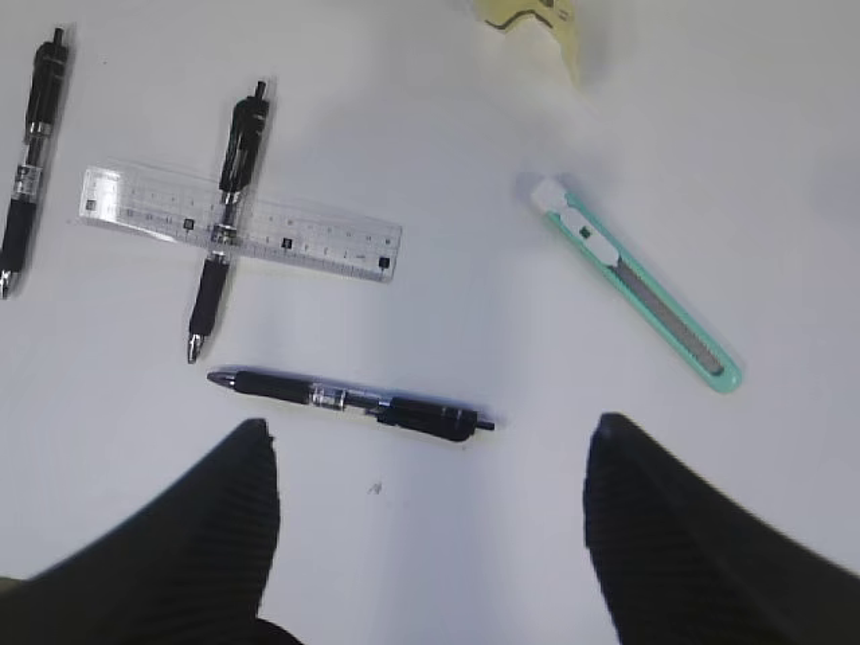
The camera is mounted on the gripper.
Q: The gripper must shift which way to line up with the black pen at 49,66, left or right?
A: Left, judging by the image.
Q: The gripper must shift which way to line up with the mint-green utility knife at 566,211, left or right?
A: Right, judging by the image.
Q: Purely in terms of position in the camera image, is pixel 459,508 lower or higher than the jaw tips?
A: Pixel 459,508 is lower in the camera image.
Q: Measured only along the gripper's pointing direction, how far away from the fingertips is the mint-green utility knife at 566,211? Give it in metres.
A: Roughly 0.193 metres.
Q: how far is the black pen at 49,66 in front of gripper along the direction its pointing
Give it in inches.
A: 10.8 inches more.
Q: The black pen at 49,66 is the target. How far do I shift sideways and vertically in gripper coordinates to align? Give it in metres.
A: It's 0.193 metres to the left and 0.039 metres up in the gripper's frame.
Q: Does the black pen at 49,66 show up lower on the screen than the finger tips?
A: No.
